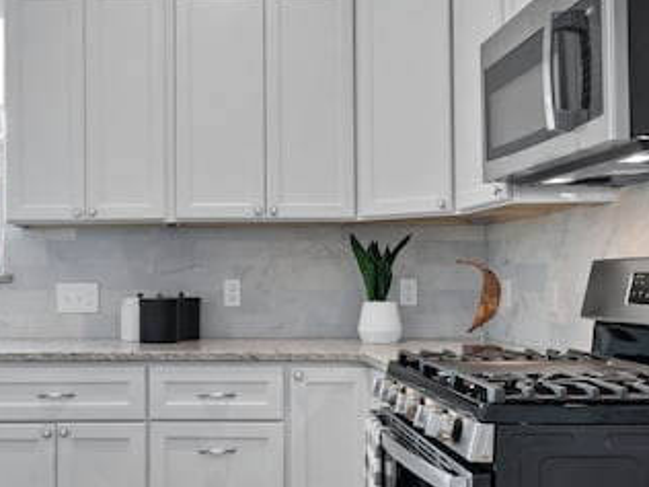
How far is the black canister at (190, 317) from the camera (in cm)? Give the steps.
Edge pixels: (187, 295), (187, 341)
Real span ≈ 18.3 cm
Apparent span = 341 - 295 = 46 px
Focal length ≈ 890 px
Depth = focal length × real span / apparent span = 890 × 18.3 / 46 = 354.1 cm
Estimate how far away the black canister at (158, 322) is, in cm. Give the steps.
Edge pixels: (159, 295), (159, 343)
Real span ≈ 18.3 cm
Apparent span = 343 - 295 = 48 px
Depth = focal length × real span / apparent span = 890 × 18.3 / 48 = 339.3 cm
